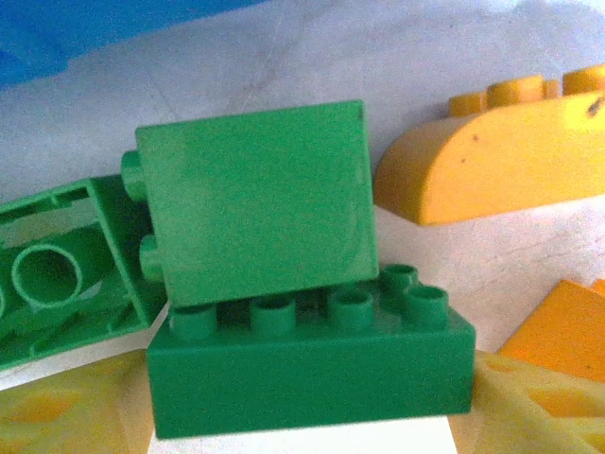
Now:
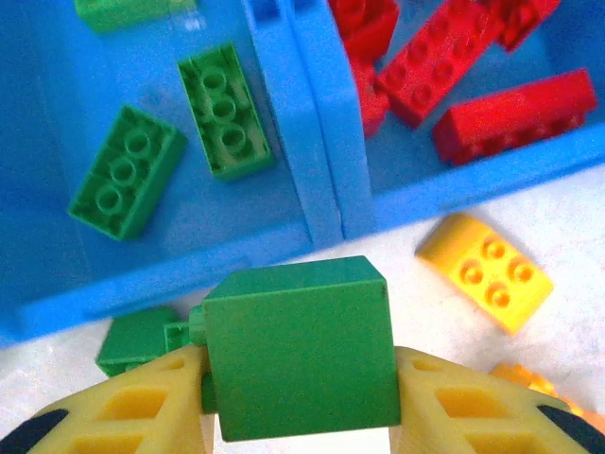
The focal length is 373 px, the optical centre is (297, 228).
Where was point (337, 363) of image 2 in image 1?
moved
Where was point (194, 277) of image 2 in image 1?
out of view
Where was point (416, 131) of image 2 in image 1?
out of view
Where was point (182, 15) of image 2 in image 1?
out of view
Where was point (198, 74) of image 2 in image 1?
out of view
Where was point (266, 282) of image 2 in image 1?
moved
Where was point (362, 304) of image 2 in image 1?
moved
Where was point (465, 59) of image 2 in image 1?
out of view
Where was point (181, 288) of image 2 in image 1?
out of view
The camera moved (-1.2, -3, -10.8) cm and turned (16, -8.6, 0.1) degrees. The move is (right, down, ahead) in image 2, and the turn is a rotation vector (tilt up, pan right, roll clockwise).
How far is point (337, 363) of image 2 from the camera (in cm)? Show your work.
In image 1: it moved, so can't triangulate
Depth ≈ 7.7 cm
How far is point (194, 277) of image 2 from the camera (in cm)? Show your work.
In image 1: out of view, so can't triangulate
Depth ≈ 15.2 cm
